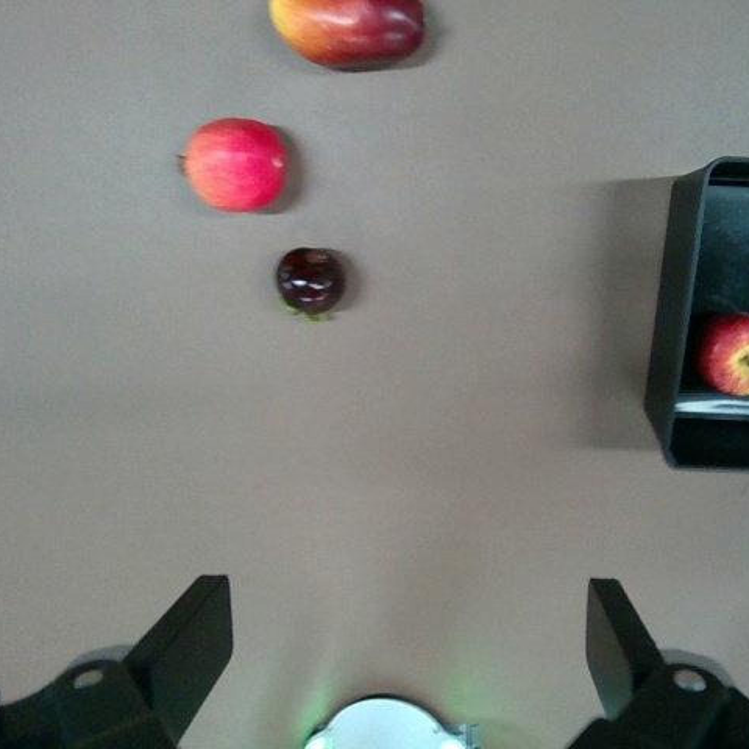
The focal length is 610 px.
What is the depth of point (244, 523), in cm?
64.4
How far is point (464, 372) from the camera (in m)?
0.58
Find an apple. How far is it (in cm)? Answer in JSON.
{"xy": [741, 351], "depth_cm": 49.9}
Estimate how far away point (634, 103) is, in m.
0.51
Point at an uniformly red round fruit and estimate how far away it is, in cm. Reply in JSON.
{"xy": [234, 156], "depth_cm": 46.9}
